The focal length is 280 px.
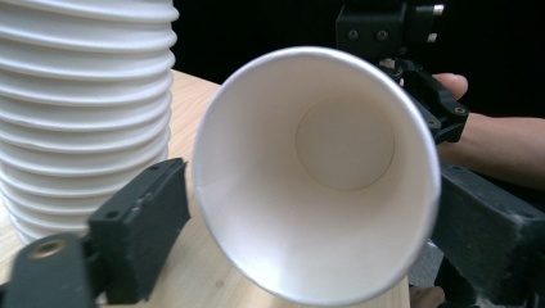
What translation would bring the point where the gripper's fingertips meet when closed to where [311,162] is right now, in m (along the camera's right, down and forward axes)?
(0.014, -0.003, 0.052)

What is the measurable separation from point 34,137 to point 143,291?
95 millimetres

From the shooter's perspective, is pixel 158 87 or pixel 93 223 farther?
pixel 158 87

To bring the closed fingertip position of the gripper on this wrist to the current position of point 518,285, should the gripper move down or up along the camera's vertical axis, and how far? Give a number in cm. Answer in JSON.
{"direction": "down", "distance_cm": 1.9}

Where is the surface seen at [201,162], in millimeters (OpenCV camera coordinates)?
(-23, 3, 89)

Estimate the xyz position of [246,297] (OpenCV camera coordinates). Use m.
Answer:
(-0.020, 0.109, 0.212)

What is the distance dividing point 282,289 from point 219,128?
0.06 m

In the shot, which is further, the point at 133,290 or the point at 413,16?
the point at 413,16

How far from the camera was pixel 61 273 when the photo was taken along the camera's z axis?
0.187ft

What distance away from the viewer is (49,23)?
10.3 centimetres

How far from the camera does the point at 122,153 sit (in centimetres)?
13.8

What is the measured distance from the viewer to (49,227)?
145 mm

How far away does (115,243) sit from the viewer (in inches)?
2.62

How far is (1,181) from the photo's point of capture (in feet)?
0.46

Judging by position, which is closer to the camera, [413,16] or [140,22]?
[140,22]

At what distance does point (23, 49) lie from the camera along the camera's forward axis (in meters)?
0.11

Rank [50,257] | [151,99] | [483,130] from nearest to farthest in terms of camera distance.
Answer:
[50,257] < [151,99] < [483,130]

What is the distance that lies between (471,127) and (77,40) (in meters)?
0.37

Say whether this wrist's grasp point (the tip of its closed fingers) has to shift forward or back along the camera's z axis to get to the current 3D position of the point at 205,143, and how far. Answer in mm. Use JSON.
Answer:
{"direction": "back", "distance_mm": 24}

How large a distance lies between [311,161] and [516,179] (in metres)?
0.32

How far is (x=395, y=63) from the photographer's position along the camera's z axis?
0.19 m

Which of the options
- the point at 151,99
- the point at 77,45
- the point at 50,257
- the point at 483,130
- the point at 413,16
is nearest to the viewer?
the point at 50,257

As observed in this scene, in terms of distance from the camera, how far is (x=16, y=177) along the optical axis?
0.13 metres

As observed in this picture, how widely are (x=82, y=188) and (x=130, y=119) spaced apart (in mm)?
43

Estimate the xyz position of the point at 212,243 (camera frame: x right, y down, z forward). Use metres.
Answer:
(-0.053, 0.079, 0.247)

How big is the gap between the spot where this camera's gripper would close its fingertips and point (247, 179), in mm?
21

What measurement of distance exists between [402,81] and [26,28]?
0.20 m
